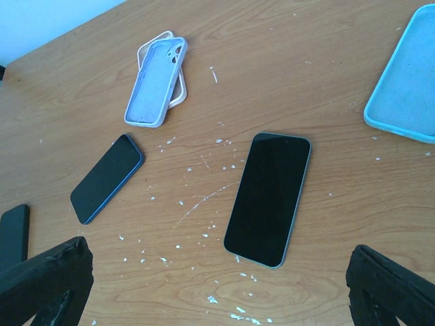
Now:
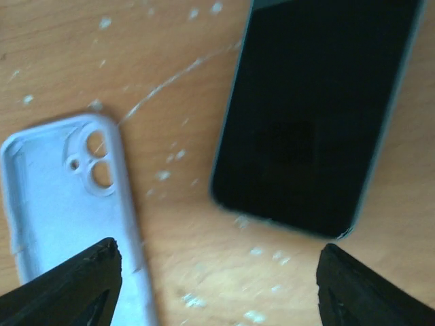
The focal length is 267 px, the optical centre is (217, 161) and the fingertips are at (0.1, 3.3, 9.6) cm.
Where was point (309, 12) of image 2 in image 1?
[265, 171]
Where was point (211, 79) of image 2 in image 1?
[228, 195]
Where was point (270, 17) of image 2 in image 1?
[250, 172]
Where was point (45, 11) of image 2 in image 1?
[166, 163]
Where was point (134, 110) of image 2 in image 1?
[196, 206]
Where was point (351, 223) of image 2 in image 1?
[281, 260]
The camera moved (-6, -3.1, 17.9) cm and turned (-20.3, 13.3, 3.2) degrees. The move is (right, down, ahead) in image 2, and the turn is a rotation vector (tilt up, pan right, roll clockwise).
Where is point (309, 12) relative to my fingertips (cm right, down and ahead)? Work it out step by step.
Match in image 1: (265, 171)
Lens distortion: small
With the camera's turn undone = (265, 171) rotated by (20.3, -13.3, -3.2) degrees = (200, 73)
Parallax in x = 200 - 309 = -109 px
Pixels from centre = 200 - 217 = -17 px
Depth = (focal length · move right - pixels from centre · move ahead) / parallax = (267 · (-6) - (-17) · 17.9) / (-109) = (-1602 - (-304.3)) / (-109) = -1297.7 / (-109) = 11.9 cm
Right of the camera = (x - centre x) · depth / focal length = (309 - 217) · 11.9 / 267 = 4.1 cm
Down from the camera = (y - centre y) · depth / focal length = (12 - 161) · 11.9 / 267 = -6.6 cm
From the fingertips = (right, down, depth) - fingertips = (4.1, -6.6, 11.9) - (0.1, 3.3, 9.6) = (4.0, -9.9, 2.3) cm
Between the fingers? no
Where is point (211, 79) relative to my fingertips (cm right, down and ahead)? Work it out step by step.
Match in image 1: (228, 195)
Lens distortion: small
With the camera's turn undone = (228, 195) rotated by (20.3, -13.3, -3.2) degrees = (164, 100)
Parallax in x = 164 - 211 = -47 px
Pixels from centre = 164 - 217 = -53 px
Depth = (focal length · move right - pixels from centre · move ahead) / parallax = (267 · (-6) - (-53) · 17.9) / (-47) = (-1602 - (-948.7)) / (-47) = -653.3 / (-47) = 13.9 cm
Right of the camera = (x - centre x) · depth / focal length = (211 - 217) · 13.9 / 267 = -0.3 cm
Down from the camera = (y - centre y) · depth / focal length = (79 - 161) · 13.9 / 267 = -4.3 cm
From the fingertips = (right, down, depth) - fingertips = (-0.3, -4.3, 13.9) - (0.1, 3.3, 9.6) = (-0.4, -7.6, 4.3) cm
Between the fingers? no
